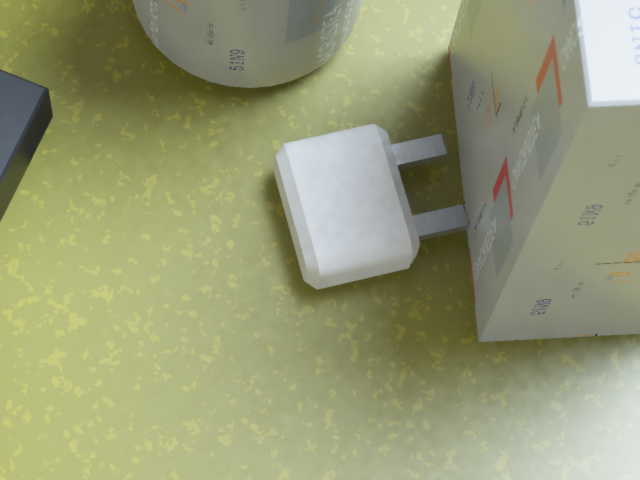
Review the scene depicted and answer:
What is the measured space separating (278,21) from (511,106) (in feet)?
0.26

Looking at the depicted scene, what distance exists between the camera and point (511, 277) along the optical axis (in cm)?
50.2

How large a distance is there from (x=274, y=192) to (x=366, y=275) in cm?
3.8

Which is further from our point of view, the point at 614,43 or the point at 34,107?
the point at 34,107

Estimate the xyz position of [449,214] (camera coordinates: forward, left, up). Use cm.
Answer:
(55.5, -3.6, 0.7)

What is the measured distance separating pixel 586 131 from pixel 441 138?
0.15 meters

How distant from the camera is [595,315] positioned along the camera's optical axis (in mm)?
538

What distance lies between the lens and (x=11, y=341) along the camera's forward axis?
547 millimetres

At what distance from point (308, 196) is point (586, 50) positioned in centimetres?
15.5

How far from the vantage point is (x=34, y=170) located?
0.56 meters

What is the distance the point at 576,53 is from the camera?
1.344 feet

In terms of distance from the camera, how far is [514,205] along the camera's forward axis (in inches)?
19.24

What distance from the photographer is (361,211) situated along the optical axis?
546mm

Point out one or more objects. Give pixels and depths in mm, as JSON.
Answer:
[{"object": "plug", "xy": [357, 203], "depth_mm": 547}]

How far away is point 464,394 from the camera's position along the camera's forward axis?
1.802ft

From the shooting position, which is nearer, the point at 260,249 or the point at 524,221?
the point at 524,221

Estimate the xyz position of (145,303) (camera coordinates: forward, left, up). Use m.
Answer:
(0.553, 0.049, -0.018)

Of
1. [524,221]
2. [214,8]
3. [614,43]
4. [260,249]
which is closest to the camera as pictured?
[614,43]
